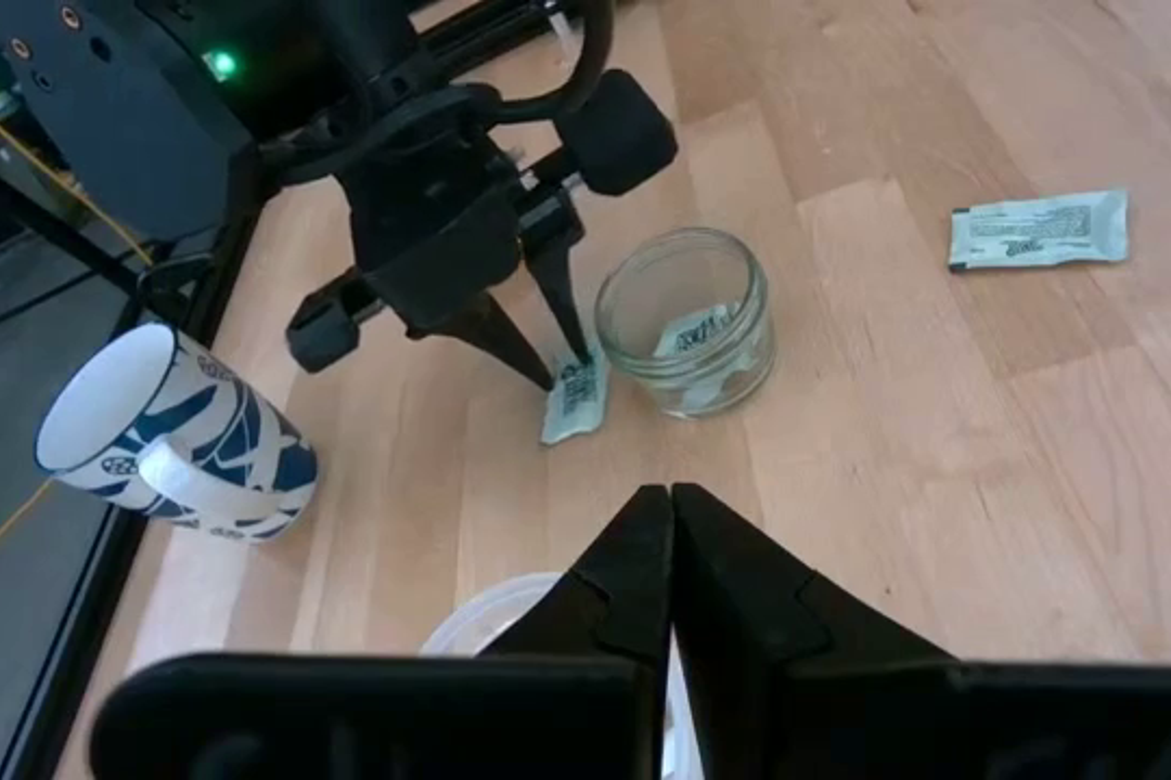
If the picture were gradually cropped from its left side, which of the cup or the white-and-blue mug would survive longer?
the cup
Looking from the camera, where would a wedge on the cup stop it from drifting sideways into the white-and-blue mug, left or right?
left
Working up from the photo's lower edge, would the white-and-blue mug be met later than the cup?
no
